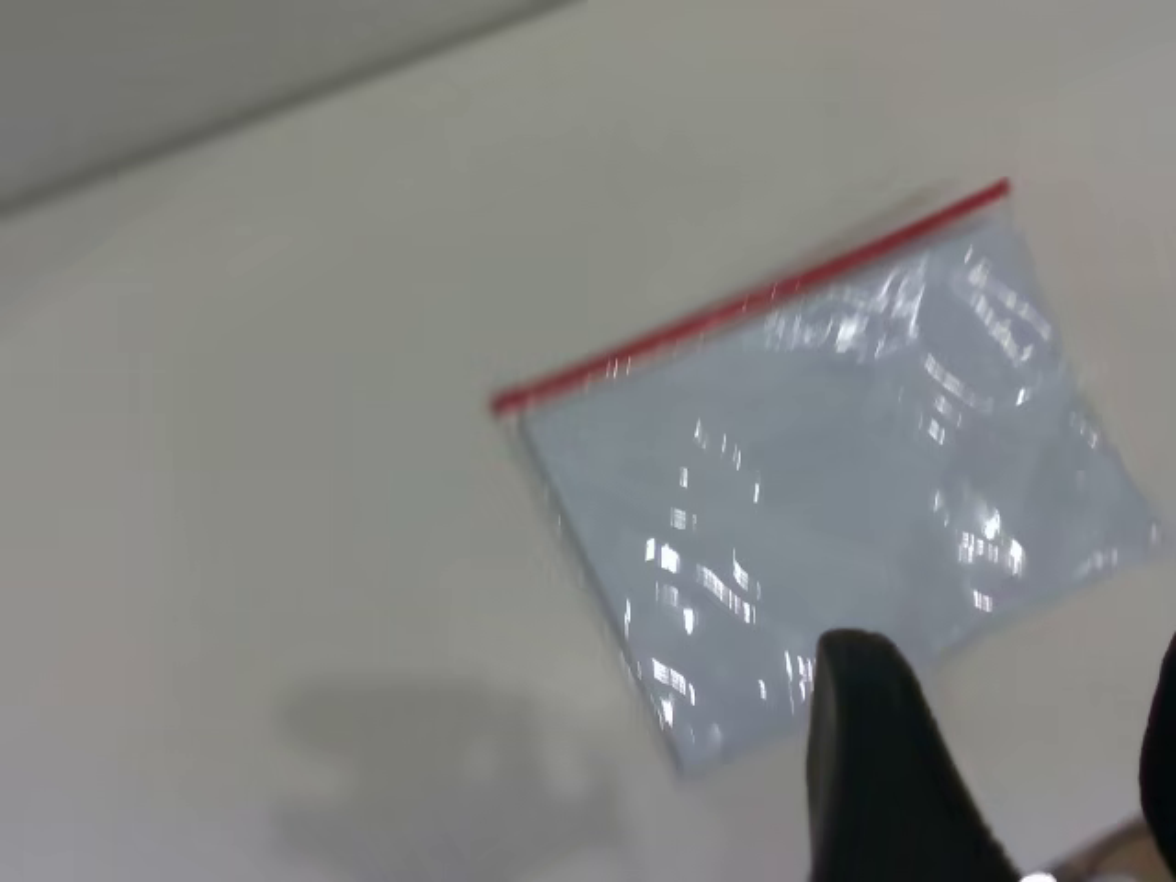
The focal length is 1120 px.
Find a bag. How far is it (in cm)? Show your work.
Pixel: (827, 478)
Edge pixels: (590, 586), (1068, 368)
Size in pixels = sqrt((1068 - 590)^2 + (586 - 368)^2) = 525 px
Real size: about 27.6 cm
Distance = focal length * real size / size in pixels = 1120 * 27.6 / 525 = 58.9 cm
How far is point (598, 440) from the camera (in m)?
0.547
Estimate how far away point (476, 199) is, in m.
0.561
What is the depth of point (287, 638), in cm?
51.3
